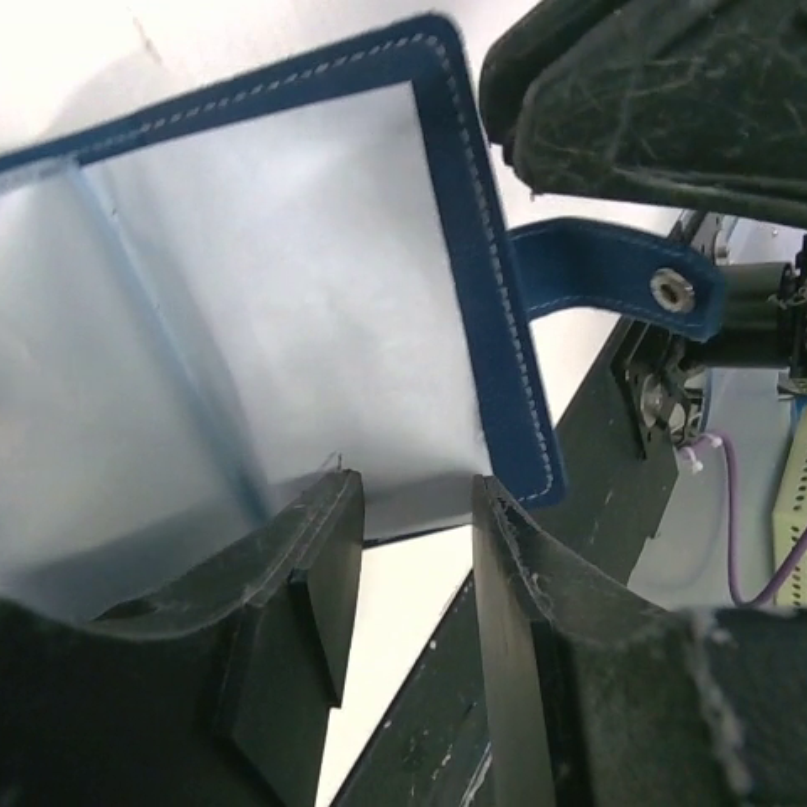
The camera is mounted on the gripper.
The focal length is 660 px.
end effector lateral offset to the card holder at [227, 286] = left: 3.7 centimeters
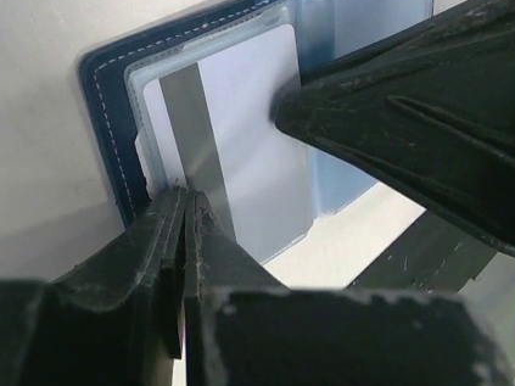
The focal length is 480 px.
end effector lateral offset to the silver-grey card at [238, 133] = right: 1.7 centimeters
